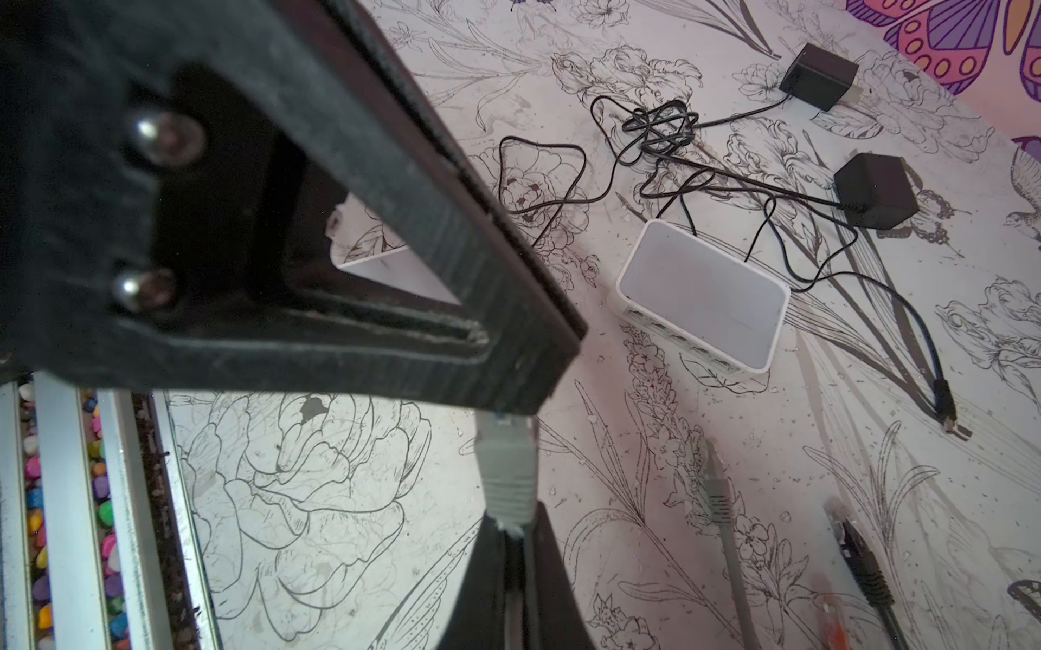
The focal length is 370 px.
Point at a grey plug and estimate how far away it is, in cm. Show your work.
Pixel: (507, 478)
Edge pixels: (480, 475), (537, 475)
Apparent span = 537 - 480 = 57 px
Actual span ≈ 1.3 cm
Distance from the camera = focal length · actual span / apparent span = 370 · 1.3 / 57 = 8.4 cm
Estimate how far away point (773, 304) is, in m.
0.239
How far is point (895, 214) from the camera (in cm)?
27.9
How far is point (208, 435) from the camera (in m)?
0.212
